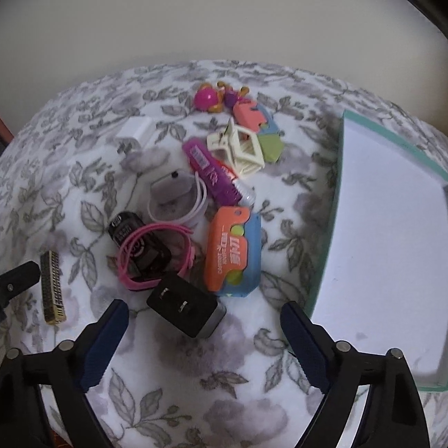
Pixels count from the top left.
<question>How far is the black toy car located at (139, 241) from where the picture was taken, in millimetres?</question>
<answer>165 mm</answer>
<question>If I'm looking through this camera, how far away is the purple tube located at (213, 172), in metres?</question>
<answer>0.179 m</answer>
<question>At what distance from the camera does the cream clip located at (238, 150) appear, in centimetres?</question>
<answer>17.8 cm</answer>
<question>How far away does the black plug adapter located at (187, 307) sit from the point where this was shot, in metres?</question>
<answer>0.119 m</answer>
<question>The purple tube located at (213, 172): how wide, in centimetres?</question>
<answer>1.9 cm</answer>
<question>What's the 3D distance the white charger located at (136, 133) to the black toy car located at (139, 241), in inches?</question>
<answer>6.0 in</answer>
